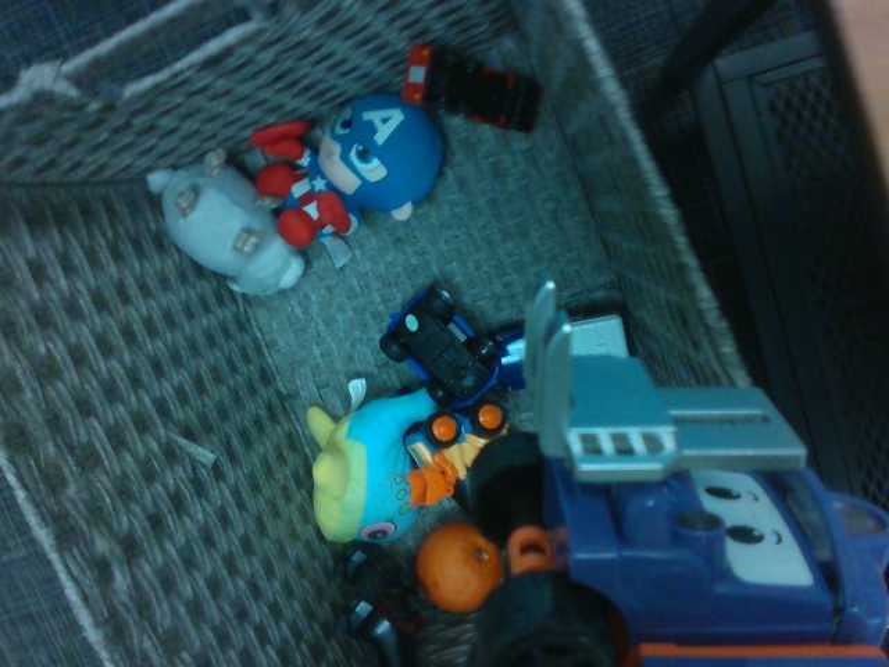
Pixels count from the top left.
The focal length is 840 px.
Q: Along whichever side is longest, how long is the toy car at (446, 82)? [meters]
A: about 0.105 meters
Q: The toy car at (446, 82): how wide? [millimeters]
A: about 38 millimeters
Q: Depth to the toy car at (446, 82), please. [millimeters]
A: about 610 millimeters
